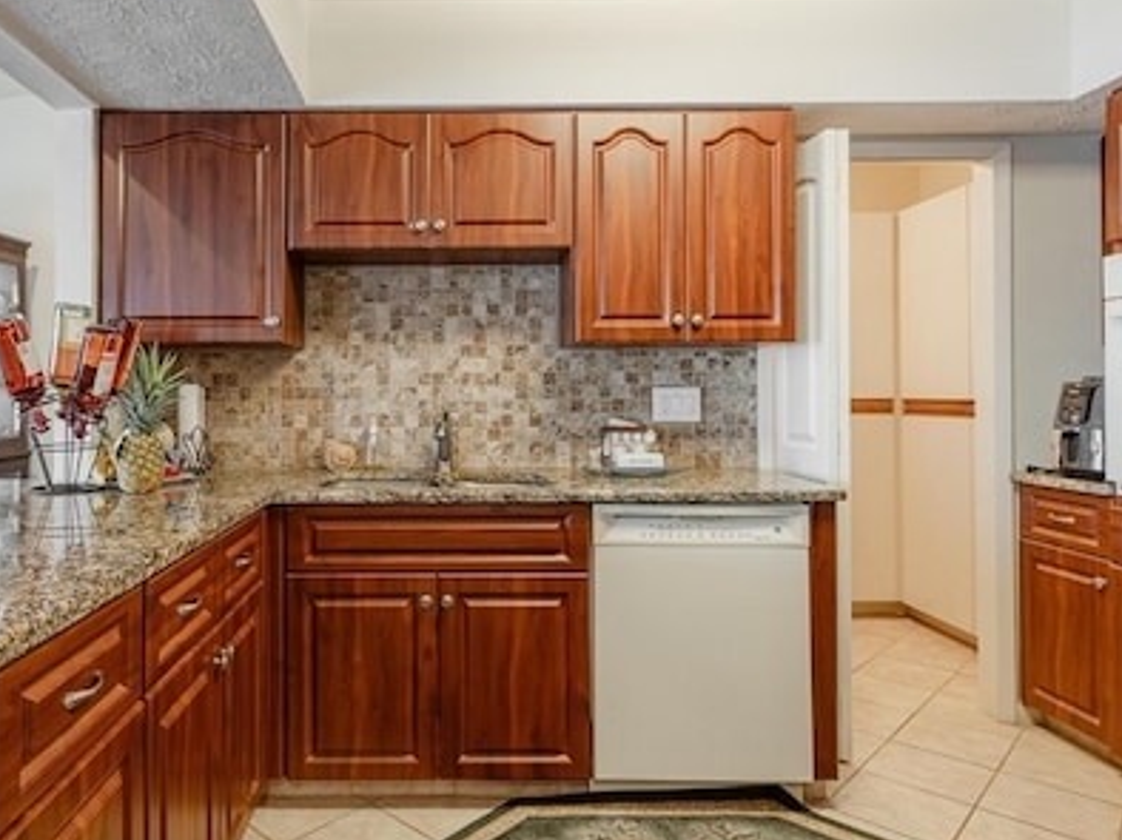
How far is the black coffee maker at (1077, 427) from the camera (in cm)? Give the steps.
Edge pixels: (1083, 377), (1082, 478)
Real span ~ 34.2 cm
Span in pixels = sqrt((1083 - 1082)**2 + (478 - 377)**2) = 101 px
Focal length ~ 800 px
Depth = focal length * real span / span in pixels = 800 * 34.2 / 101 = 270.9 cm
